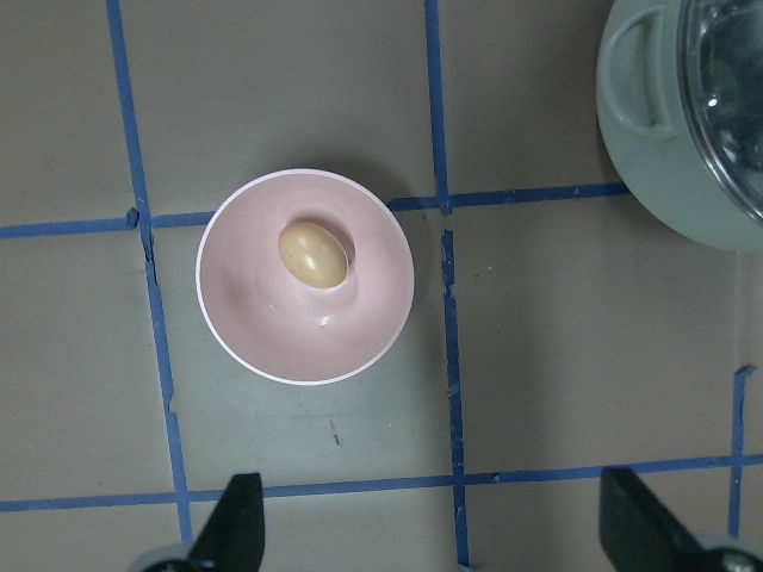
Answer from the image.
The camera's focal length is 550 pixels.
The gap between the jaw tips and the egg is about 26.2 centimetres.
